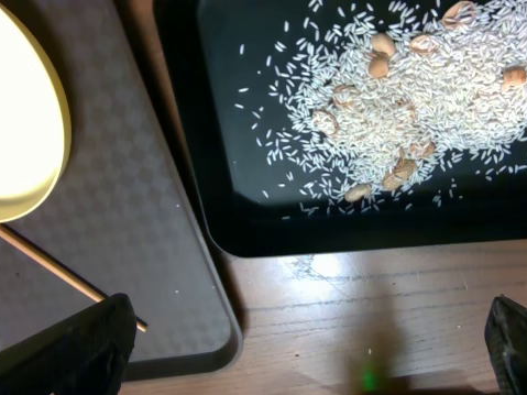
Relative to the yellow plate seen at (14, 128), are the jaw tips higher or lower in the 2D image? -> lower
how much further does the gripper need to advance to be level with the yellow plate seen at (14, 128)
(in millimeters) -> 201 mm
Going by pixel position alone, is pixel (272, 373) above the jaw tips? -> no
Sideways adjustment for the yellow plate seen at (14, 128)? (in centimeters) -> left by 23.0 cm
